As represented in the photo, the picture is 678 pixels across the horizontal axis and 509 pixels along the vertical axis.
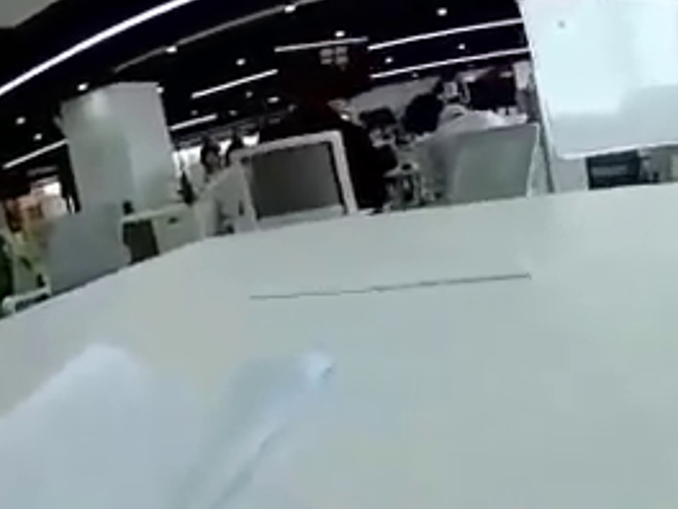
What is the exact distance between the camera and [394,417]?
268mm

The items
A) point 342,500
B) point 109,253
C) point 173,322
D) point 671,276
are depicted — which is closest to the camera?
point 342,500

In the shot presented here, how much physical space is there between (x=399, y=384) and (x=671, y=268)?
0.298 m

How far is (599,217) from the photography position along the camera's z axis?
2.286 ft

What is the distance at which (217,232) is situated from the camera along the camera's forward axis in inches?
147.94

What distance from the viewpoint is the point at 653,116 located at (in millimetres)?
1850

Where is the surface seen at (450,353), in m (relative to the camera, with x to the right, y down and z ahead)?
(0.073, 0.062, 0.340)

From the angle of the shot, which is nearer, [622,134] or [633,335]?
[633,335]

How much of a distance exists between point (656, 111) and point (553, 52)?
533 mm

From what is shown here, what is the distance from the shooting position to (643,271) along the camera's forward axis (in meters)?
0.432

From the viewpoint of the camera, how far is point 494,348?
336mm

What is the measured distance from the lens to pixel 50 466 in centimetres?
24.5

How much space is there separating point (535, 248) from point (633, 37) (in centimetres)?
174.5

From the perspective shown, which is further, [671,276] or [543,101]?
[543,101]

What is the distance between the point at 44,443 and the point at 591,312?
377 millimetres

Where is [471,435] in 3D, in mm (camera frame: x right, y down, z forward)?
(64, 82, 236)

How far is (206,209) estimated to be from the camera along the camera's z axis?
3.671 meters

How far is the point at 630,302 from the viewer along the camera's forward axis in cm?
36.5

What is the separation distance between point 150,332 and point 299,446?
0.999 ft

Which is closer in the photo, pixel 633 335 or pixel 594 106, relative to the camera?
pixel 633 335

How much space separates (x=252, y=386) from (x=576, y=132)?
5.979 feet

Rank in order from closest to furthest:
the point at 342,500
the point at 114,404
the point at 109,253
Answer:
the point at 342,500, the point at 114,404, the point at 109,253

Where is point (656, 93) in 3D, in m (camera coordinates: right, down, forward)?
(1.293, -0.651, 1.835)
